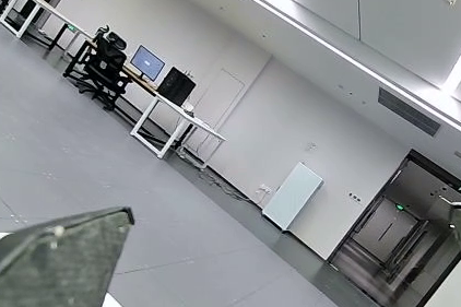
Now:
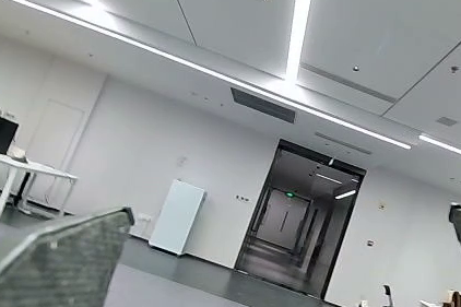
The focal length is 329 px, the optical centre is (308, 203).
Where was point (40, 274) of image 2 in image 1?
on the gripper
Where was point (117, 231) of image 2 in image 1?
on the gripper
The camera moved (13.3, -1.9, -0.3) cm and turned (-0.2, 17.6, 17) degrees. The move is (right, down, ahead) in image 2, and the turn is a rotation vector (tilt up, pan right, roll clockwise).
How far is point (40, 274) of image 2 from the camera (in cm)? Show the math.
In image 1: it moves with the camera, so can't triangulate
Depth ≈ 6.0 cm
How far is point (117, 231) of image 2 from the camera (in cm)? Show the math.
In image 1: it moves with the camera, so can't triangulate
Depth ≈ 8.8 cm
